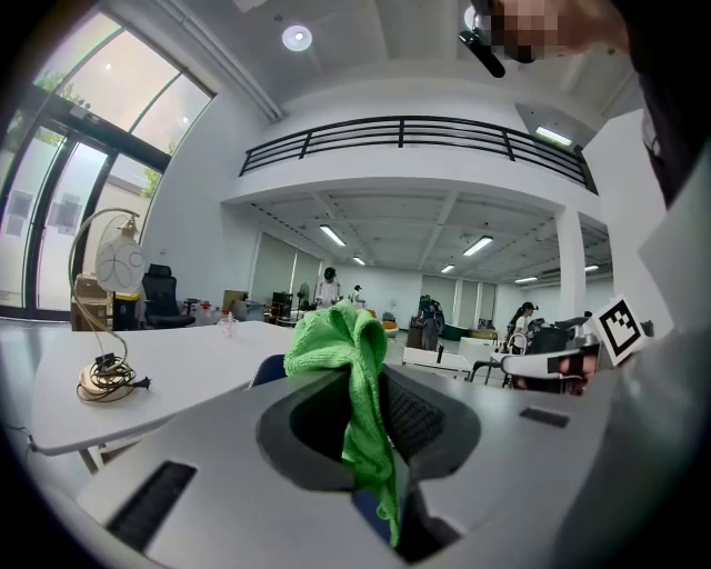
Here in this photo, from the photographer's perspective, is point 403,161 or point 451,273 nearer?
point 403,161

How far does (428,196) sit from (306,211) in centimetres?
242.3

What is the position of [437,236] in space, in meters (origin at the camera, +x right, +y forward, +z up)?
(1.614, 3.197, 1.003)

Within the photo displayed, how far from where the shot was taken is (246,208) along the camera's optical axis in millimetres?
3055

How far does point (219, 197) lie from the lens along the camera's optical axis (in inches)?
95.25

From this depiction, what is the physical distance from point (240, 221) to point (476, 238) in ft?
16.821

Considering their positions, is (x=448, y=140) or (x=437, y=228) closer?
(x=448, y=140)

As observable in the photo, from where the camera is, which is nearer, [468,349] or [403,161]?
[403,161]

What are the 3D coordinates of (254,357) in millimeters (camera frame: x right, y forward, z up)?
(-407, 570, -285)

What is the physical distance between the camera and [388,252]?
4.815m

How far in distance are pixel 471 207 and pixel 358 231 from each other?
8.568ft

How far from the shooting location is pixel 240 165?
8.534 ft

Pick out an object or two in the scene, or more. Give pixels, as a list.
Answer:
- cloth (356, 379)

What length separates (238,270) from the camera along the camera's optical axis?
3.155m

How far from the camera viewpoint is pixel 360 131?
201.2 centimetres

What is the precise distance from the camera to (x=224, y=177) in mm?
2392

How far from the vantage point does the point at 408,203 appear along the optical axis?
254.9cm

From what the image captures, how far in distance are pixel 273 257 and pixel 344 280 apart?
7.439ft
